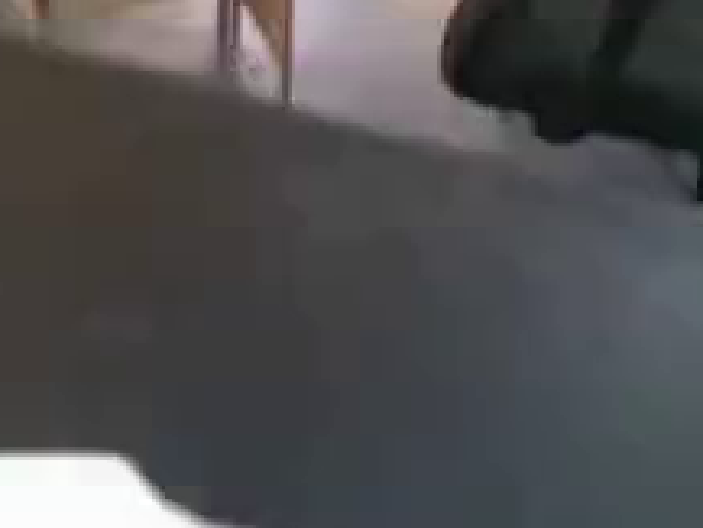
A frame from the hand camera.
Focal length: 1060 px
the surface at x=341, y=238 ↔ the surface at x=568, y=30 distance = 1.1 m
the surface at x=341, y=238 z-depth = 0.5 m
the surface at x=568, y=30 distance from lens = 1.5 m
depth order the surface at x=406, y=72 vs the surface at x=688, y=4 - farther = The surface at x=406, y=72
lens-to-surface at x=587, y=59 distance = 1.5 m
